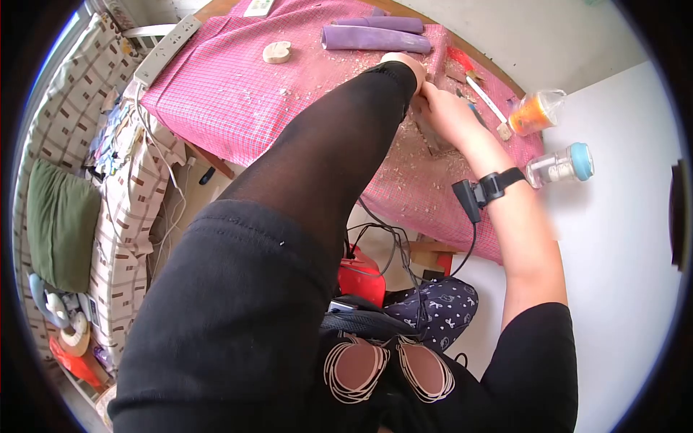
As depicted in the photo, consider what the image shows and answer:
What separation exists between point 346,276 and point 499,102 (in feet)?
2.15

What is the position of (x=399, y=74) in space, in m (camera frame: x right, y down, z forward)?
(0.062, -0.175, 0.232)

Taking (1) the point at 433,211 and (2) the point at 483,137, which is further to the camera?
(1) the point at 433,211

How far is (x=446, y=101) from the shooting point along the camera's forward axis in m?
0.29

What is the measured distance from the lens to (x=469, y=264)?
32.49 inches

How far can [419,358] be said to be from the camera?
221 millimetres

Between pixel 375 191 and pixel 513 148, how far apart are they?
0.41m

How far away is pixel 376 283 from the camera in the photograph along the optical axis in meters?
0.60

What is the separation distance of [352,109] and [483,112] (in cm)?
42.9

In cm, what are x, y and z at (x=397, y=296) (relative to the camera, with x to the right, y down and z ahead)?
(17.4, 29.5, 75.3)

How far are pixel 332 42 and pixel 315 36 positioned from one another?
0.07 m

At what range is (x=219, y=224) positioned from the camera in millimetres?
93

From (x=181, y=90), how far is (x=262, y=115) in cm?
19.1

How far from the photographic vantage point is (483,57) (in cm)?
46.8

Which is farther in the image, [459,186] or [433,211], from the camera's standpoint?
[433,211]

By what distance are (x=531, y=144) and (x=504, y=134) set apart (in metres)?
0.16

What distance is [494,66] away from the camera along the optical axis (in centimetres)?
48.1

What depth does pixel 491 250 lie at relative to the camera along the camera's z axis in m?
0.39

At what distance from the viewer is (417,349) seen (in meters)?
0.24

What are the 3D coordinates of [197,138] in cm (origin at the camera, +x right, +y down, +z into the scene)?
(-27.9, -14.1, 32.0)
